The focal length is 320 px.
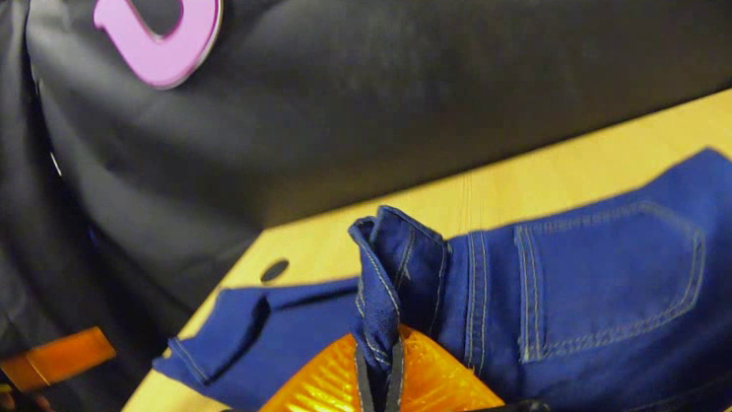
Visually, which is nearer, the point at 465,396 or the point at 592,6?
the point at 465,396

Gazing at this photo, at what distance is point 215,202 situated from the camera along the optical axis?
1.940 ft

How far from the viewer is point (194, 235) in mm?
672

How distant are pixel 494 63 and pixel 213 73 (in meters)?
0.406

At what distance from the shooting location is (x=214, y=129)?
478mm

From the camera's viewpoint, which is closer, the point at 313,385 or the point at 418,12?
the point at 313,385

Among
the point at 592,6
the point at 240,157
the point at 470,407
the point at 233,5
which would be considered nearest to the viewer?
the point at 470,407

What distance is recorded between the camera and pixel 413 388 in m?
0.086

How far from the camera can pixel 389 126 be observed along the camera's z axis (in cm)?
42.1

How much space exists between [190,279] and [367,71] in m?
0.792

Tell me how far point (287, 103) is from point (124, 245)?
2.507 ft

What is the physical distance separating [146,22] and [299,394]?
647 mm

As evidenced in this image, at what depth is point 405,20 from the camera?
1.020ft

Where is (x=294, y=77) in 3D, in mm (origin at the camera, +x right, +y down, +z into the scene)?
(-101, -198, 392)

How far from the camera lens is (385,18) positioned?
0.313 metres

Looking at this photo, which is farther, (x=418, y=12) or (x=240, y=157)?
(x=240, y=157)

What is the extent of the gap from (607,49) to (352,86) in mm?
354

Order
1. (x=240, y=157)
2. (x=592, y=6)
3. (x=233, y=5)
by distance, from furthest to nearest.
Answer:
(x=240, y=157), (x=233, y=5), (x=592, y=6)

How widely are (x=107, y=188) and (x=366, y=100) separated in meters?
0.732

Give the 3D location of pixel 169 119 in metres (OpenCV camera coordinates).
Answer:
(-0.370, -0.177, 0.488)

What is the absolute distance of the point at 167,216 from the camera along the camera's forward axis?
2.129 ft

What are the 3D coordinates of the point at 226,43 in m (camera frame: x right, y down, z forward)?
(-0.210, -0.266, 0.374)

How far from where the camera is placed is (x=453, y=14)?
293 mm
